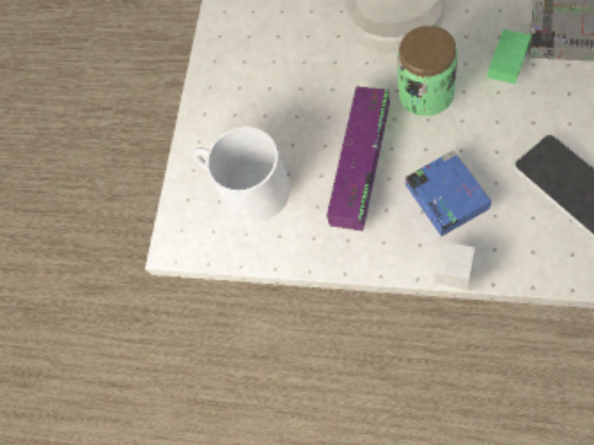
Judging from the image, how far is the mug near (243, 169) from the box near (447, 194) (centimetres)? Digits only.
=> 27.9
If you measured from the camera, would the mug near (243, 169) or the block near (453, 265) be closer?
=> block
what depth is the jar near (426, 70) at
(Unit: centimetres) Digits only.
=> 88.2
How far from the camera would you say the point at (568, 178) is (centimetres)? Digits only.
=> 90.6
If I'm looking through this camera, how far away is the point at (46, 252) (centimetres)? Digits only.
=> 201.5
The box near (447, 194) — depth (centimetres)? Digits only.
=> 90.3
